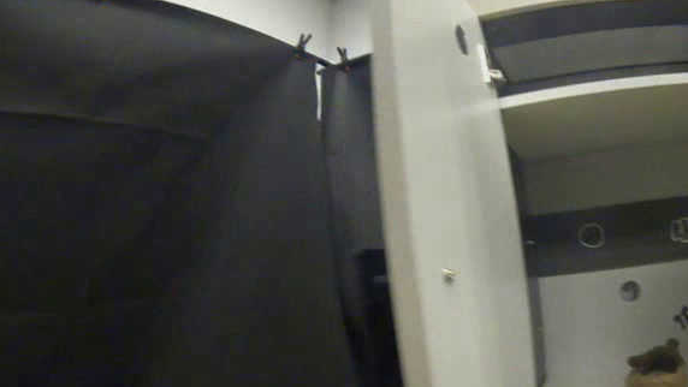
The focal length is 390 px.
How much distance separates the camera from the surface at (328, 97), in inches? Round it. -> 42 inches
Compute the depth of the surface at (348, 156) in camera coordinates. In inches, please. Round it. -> 39 inches
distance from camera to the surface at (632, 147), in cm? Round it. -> 53 centimetres
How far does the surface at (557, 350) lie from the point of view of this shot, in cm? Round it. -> 57 centimetres
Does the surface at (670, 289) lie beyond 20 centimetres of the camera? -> Yes
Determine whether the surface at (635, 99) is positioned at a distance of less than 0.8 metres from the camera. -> Yes
